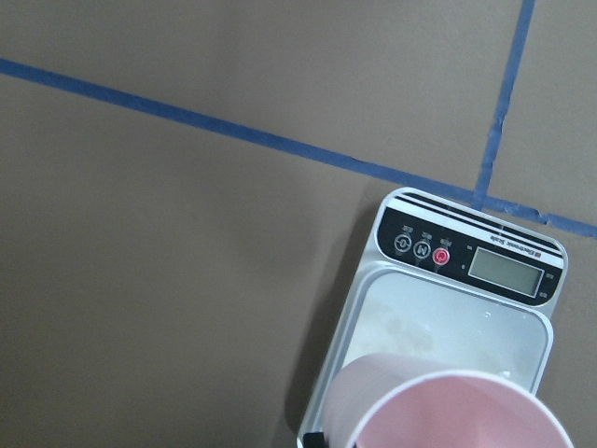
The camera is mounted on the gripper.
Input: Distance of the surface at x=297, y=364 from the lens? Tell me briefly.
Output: Looks like 31.7 cm.
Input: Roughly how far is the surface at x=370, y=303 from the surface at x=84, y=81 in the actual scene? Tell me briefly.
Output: ~24.4 cm
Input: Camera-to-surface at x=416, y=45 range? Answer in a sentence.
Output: Its depth is about 31.5 cm.
